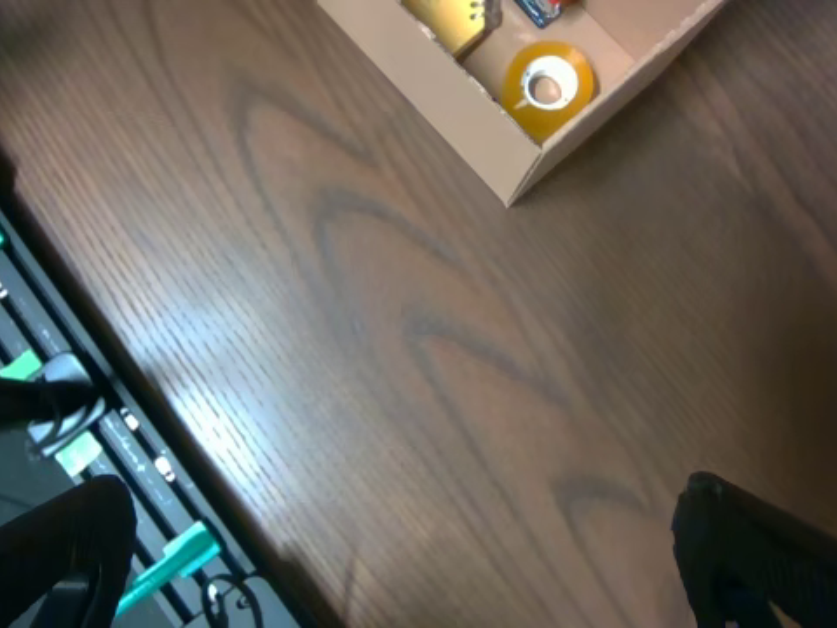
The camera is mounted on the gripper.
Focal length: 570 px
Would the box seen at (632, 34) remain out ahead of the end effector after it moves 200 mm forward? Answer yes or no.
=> Yes.
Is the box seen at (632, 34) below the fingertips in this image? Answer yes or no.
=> No.
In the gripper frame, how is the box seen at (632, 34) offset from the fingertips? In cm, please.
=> right 15.2, up 8.4, forward 33.9
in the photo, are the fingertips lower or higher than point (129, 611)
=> Higher.
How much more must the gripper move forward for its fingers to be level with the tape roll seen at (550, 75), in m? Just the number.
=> 0.315
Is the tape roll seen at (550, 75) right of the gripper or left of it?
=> right
